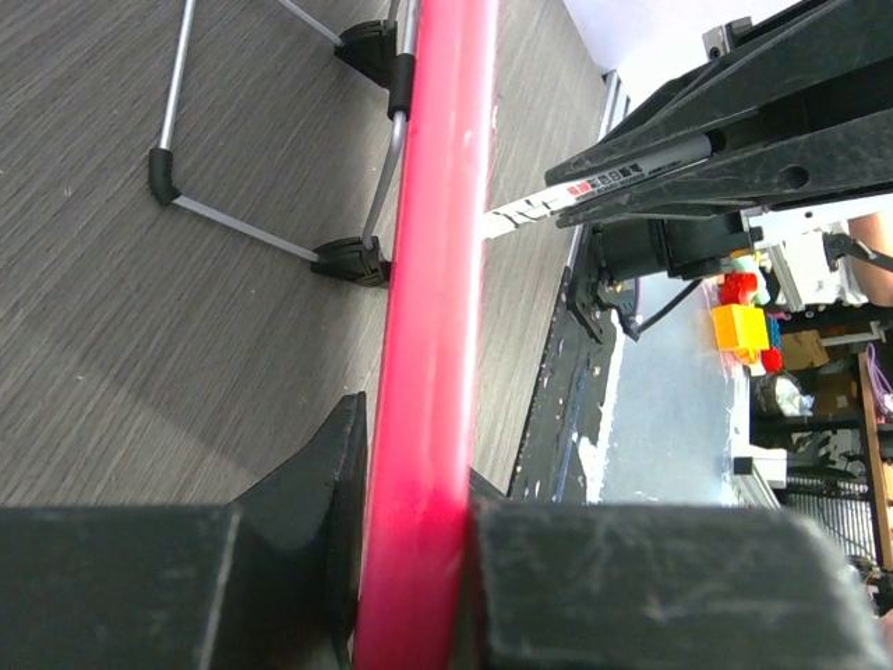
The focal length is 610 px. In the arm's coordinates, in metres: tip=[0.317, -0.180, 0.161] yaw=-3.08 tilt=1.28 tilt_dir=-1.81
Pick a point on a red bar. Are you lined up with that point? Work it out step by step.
Red bar: at (422, 457)
Going straight down, the gripper lands at: (128, 451)
Error right in the picture ≈ -0.055 m, ignoring height (the point only appears right of the landing spot because of the viewpoint)
Error up in the picture ≈ -0.019 m
Picture right, in the arm's axes = (cos(yaw), sin(yaw)) = (cos(-3.08), sin(-3.08)) = (-0.998, -0.062)
Picture up, in the arm's axes = (-sin(yaw), cos(yaw)) = (0.062, -0.998)
Move = error right × picture right + error up × picture up = -0.055 × (-0.998, -0.062) + (-0.019) × (0.062, -0.998) = (0.054, 0.022) m
New position = tip + move = (0.317, -0.180) + (0.054, 0.022) = (0.371, -0.158) m
Length of the move = √(0.054² + 0.022²) = 0.058 m
Lined up (within 0.02 m)? 0.058 ≥ 0.02, so no
